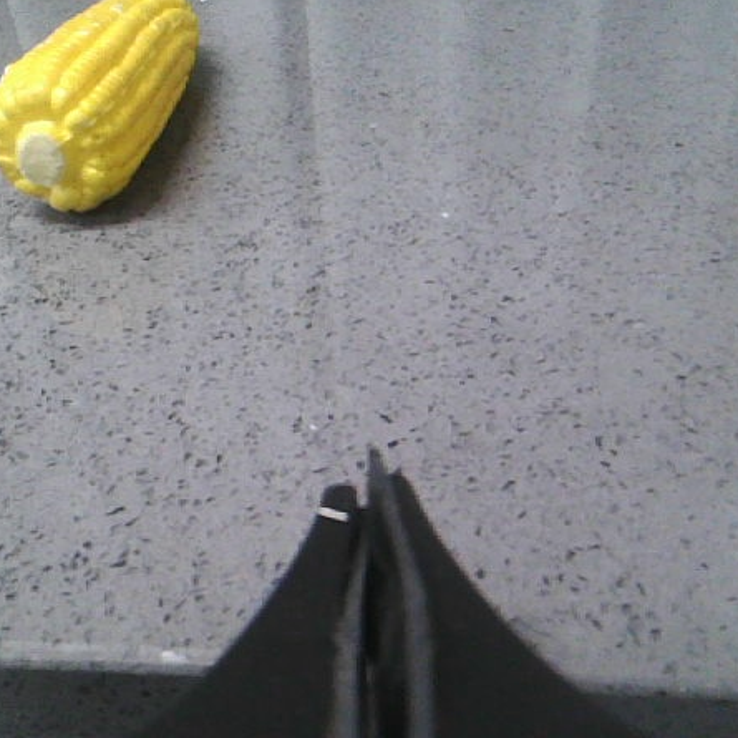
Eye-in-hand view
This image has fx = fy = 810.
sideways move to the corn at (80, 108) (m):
left: 0.090
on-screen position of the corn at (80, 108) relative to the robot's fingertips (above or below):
above
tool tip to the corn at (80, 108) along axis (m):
0.163
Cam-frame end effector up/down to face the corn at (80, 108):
up
